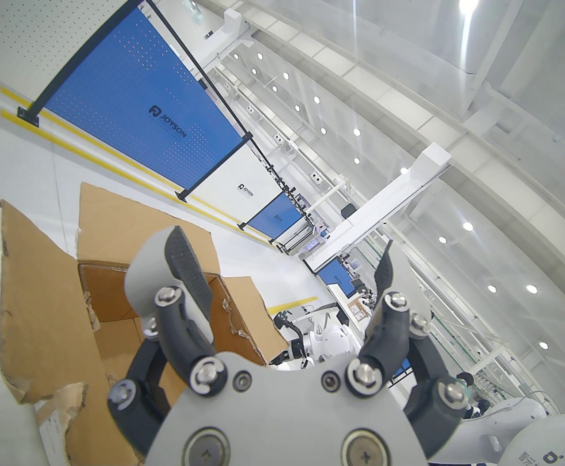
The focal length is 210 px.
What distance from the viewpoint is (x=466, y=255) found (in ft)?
27.155

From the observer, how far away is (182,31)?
30.385ft

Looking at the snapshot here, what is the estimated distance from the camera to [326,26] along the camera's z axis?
773.5 centimetres

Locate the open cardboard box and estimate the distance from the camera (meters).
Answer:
(110, 220), 0.308 meters

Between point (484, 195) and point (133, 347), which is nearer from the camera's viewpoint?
point (133, 347)

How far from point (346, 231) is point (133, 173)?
666.4cm

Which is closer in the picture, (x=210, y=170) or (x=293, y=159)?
(x=210, y=170)

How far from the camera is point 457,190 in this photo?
279.23 inches

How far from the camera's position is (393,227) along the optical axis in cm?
950.5

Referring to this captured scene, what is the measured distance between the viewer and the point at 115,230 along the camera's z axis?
0.312 m

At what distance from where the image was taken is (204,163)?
2457mm

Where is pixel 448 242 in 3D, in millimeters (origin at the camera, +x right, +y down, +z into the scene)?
(6766, 380, 8723)

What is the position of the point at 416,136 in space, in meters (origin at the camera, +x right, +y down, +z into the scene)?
(4.276, -3.220, 6.855)

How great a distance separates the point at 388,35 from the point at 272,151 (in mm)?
6094

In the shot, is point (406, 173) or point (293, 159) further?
point (293, 159)

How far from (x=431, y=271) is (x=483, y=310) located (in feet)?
7.999

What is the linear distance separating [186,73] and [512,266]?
1026.7cm

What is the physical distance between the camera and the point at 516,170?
5567mm
